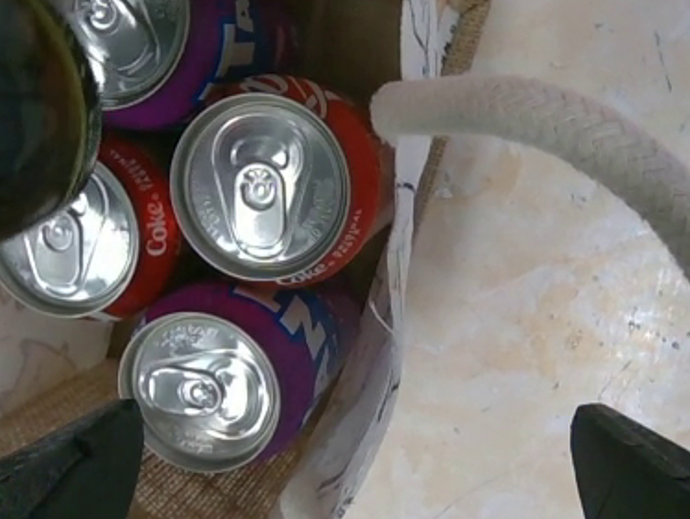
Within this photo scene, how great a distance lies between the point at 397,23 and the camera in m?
0.31

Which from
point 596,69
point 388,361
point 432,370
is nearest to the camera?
point 388,361

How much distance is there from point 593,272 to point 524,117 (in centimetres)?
21.4

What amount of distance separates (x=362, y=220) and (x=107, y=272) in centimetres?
8.0

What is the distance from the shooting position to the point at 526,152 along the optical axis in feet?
1.01

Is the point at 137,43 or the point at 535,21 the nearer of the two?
the point at 137,43

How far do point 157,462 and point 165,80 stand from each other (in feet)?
0.41

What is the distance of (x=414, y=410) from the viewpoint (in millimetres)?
337

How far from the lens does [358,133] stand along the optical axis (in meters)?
0.21

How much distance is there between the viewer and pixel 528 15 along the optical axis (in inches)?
11.84

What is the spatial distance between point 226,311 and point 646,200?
14.2cm

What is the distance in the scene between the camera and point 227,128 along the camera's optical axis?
21.2 cm

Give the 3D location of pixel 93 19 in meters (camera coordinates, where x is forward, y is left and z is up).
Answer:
(0.214, 0.072, 0.068)

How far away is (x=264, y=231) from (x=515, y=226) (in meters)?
0.14

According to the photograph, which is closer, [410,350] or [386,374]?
[386,374]

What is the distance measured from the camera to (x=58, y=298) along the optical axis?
0.760 feet

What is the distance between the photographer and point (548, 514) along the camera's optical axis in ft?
1.09

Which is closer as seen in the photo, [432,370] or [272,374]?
[272,374]

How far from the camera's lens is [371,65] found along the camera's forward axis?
1.021ft

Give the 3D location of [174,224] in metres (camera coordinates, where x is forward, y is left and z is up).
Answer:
(0.232, 0.054, 0.011)

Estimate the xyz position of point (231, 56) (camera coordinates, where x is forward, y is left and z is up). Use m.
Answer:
(0.228, 0.034, 0.062)

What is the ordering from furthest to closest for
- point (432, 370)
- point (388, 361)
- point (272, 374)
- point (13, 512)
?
point (432, 370) > point (272, 374) > point (388, 361) > point (13, 512)

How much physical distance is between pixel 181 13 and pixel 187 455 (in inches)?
5.25
